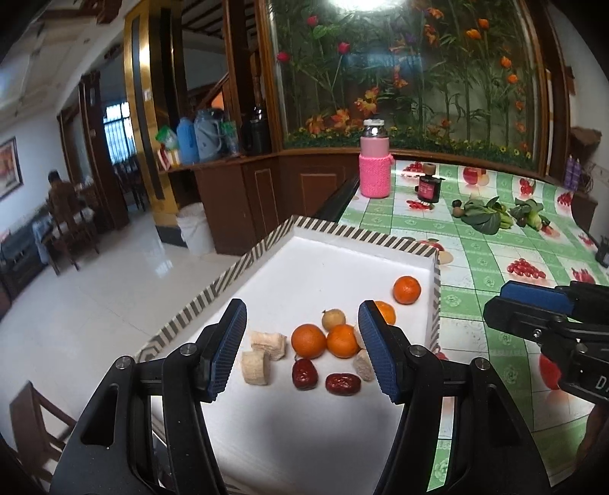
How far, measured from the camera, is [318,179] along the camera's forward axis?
4.650 ft

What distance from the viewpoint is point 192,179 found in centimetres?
186.2

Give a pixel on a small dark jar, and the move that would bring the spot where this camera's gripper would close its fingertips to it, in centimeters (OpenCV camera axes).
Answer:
(428,188), offset (29.7, -17.7, 35.2)

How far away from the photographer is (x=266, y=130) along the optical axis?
1328 mm

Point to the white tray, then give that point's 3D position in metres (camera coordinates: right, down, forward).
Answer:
(331, 262), at (0.041, 0.019, 0.320)

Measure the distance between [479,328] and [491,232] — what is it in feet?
0.878

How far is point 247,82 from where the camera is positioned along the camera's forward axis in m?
1.289

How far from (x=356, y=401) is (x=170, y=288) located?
169.2 centimetres

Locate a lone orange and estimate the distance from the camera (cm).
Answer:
(407, 290), 23.5 cm

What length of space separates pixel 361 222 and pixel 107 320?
181.4 cm

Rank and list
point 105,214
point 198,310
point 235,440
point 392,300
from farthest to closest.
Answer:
point 105,214, point 392,300, point 198,310, point 235,440

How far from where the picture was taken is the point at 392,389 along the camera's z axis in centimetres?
6.5

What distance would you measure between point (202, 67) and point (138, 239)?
111.52 inches

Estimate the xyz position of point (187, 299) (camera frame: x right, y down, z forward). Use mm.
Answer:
(-754, 332, 1404)

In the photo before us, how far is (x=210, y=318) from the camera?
0.234 meters

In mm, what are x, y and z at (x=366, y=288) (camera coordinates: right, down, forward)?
(78, 47, 274)

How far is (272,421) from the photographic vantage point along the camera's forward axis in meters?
0.146

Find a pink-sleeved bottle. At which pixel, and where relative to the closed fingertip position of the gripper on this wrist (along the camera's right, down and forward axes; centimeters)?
(375,167), offset (16.8, -22.0, 36.3)

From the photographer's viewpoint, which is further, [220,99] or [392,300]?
[220,99]

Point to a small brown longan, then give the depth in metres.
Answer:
[334,319], 0.210 metres

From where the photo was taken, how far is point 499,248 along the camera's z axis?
0.314 metres

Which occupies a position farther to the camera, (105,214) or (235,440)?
(105,214)
